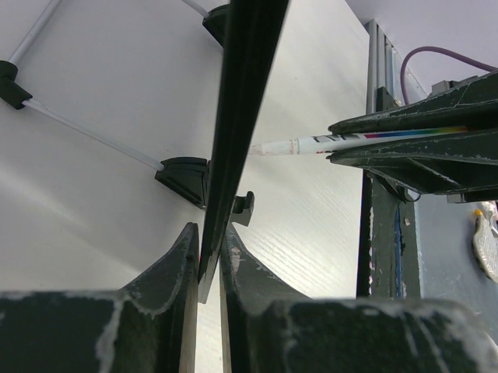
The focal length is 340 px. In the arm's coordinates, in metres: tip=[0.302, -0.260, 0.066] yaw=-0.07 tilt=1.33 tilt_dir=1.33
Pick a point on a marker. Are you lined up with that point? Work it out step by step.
Marker: at (316, 144)
Going straight down, the gripper lands at: (148, 252)
Error right in the image ≈ 0.059 m
Error up in the image ≈ 0.054 m
Image right, in the arm's axes = (cos(yaw), sin(yaw)) = (cos(-0.07), sin(-0.07)) = (0.998, -0.070)
Image up, in the arm's axes = (-sin(yaw), cos(yaw)) = (0.070, 0.998)
Move = error right * image right + error up * image up = 0.059 * (0.998, -0.070) + 0.054 * (0.070, 0.998) = (0.063, 0.050) m
Target = tip + move = (0.302, -0.260) + (0.063, 0.050) = (0.365, -0.210) m
Distance to move = sqrt(0.063^2 + 0.050^2) = 0.080 m
Lined up (within 0.02 m)? 0.080 >= 0.02, so no
